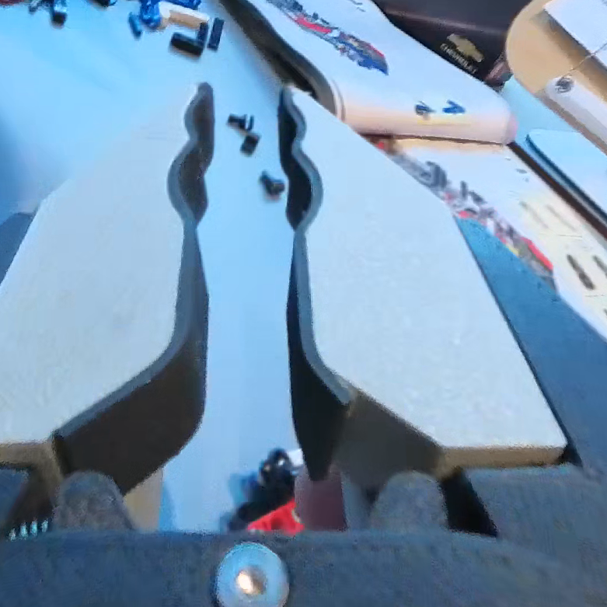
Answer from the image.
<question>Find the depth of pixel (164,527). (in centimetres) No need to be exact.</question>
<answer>I'd estimate 21 centimetres.</answer>
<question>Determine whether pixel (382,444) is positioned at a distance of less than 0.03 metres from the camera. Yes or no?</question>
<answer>no</answer>
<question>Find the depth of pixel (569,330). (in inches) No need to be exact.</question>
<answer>Pixel (569,330) sits about 3 inches away.</answer>
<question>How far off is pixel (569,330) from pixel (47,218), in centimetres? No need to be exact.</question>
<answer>Somewhere around 7 centimetres.</answer>
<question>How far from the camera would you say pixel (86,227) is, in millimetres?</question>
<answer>It's 90 millimetres away.</answer>
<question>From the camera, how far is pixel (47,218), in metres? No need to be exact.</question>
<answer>I'd estimate 0.09 metres.</answer>
